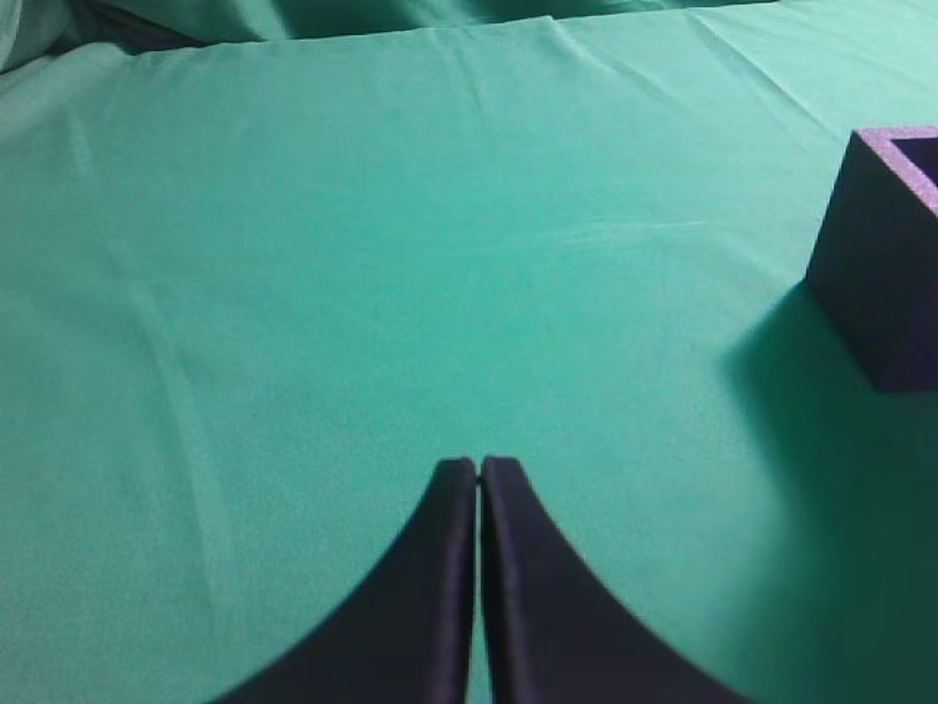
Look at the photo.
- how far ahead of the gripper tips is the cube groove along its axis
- About 176 mm
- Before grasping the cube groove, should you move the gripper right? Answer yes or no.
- Yes
